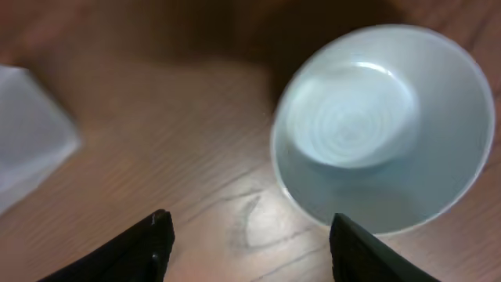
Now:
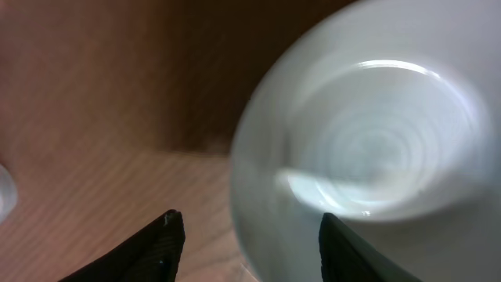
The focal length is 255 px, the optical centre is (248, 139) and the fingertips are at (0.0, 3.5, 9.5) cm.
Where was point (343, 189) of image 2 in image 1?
[329, 147]
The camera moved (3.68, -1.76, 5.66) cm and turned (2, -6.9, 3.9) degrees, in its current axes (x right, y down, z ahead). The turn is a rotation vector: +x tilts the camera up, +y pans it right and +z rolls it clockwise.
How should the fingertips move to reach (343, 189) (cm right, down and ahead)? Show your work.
Match in image 1: (329, 147)
Lens distortion: small
Without the rotation = (329, 147) rotated by (-2, 6.9, -3.9) degrees = (365, 150)
Disparity in y = 150 - 189 = -39 px
Pixels from centre = 150 - 139 = 11 px
Depth = (focal length * move down - pixels from centre * move ahead) / disparity = (255 * (-1.76) - 11 * 5.66) / (-39) = (-448.8 - 62.26) / (-39) = -511.06 / (-39) = 13.1 cm
Right of the camera = (x - centre x) * depth / focal length = (343 - 248) * 13.1 / 255 = 4.9 cm
Down from the camera = (y - centre y) * depth / focal length = (189 - 139) * 13.1 / 255 = 2.6 cm
From the fingertips = (right, down, depth) - fingertips = (4.9, 2.6, 13.1) - (0.0, 3.5, 9.5) = (4.9, -0.9, 3.6) cm
Would closing now pinch that exact spot? no
